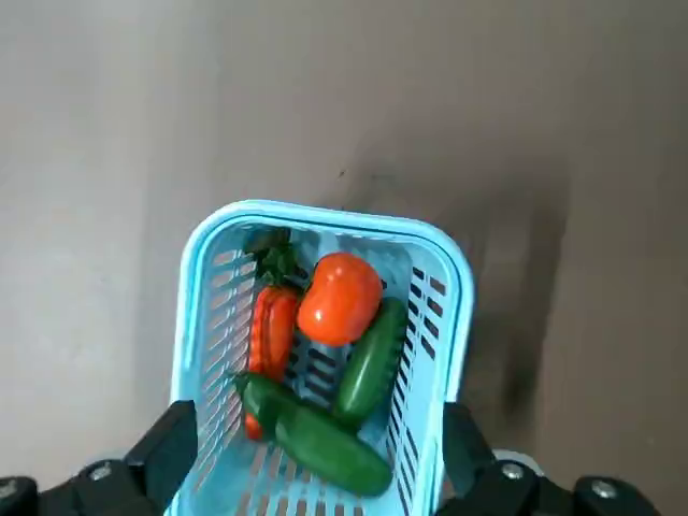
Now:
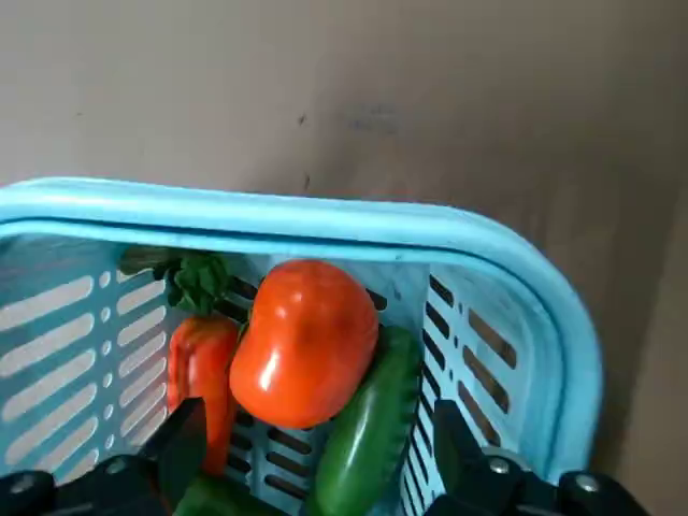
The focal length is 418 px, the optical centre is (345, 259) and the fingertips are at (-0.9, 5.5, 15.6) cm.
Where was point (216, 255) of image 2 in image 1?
[291, 247]
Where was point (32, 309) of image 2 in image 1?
[218, 260]
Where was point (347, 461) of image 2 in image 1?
[359, 375]
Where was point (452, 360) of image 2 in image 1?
[422, 308]
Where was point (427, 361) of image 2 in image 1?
[409, 317]
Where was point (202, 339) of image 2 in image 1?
[277, 297]
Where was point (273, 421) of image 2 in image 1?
[319, 340]
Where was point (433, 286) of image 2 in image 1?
[414, 272]
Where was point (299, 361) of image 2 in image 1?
[338, 304]
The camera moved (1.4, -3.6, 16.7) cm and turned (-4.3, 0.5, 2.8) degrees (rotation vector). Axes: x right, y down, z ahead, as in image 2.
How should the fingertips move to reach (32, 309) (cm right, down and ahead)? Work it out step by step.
Match in image 1: (218, 260)
Lens distortion: small
Corrected for the turn = (218, 260) rotated by (4.3, -0.5, -2.8) degrees = (213, 235)
Shift in x = 213 - 32 = 181 px
Pixels from centre = 213 - 345 = -132 px
Depth = (focal length * move right - pixels from centre * move ahead) / shift = (418 * 1.4 - (-132) * 16.7) / 181 = (585.2 - (-2204.4)) / 181 = 2789.6 / 181 = 15.4 cm
Right of the camera: about -11.7 cm
Down from the camera: about 1.8 cm
From the fingertips = (right, down, depth) - fingertips = (-11.7, 1.8, 15.4) - (-0.9, 5.5, 15.6) = (-10.8, -3.7, -0.2) cm
Between the fingers? no
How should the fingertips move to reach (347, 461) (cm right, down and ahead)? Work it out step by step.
Match in image 1: (359, 375)
Lens distortion: small
Corrected for the turn = (359, 375) rotated by (4.3, -0.5, -2.8) degrees = (360, 341)
Shift in y = 341 - 461 = -120 px
Pixels from centre = 341 - 259 = 82 px
Depth = (focal length * move down - pixels from centre * move ahead) / shift = (418 * (-3.6) - 82 * 16.7) / (-120) = (-1504.8 - 1369.4) / (-120) = -2874.2 / (-120) = 24.0 cm
Right of the camera: about 0.1 cm
Down from the camera: about 11.7 cm
From the fingertips = (right, down, depth) - fingertips = (0.1, 11.7, 24.0) - (-0.9, 5.5, 15.6) = (1.0, 6.2, 8.4) cm
Between the fingers? no
